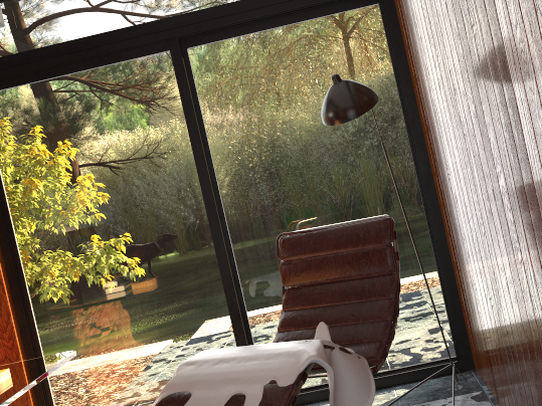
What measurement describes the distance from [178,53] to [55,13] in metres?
0.65

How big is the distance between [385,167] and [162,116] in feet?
3.74

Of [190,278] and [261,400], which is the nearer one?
[261,400]

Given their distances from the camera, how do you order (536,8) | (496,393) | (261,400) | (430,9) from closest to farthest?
(536,8) → (261,400) → (430,9) → (496,393)

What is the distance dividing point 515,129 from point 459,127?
0.95 m

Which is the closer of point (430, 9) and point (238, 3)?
point (430, 9)

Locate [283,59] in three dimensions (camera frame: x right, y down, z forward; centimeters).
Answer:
(6, -71, 444)

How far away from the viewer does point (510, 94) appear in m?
2.11

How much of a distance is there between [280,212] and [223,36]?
3.03ft

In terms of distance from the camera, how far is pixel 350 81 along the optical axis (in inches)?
148

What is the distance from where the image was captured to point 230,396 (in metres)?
3.01

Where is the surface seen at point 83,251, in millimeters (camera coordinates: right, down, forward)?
(-942, 246, 4517)

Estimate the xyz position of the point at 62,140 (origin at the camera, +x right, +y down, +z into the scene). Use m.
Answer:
(-1.04, -0.32, 4.50)

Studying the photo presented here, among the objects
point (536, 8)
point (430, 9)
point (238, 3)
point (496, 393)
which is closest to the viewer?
point (536, 8)

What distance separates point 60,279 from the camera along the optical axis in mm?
4533

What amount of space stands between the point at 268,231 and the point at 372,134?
71 cm

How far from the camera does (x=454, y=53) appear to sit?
9.30 feet

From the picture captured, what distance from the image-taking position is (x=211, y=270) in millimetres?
4469

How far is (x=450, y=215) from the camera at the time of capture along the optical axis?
3.95m

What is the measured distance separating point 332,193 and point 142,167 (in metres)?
0.96

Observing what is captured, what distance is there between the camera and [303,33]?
443 cm

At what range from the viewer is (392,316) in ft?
11.9

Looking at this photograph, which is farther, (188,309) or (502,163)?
(188,309)
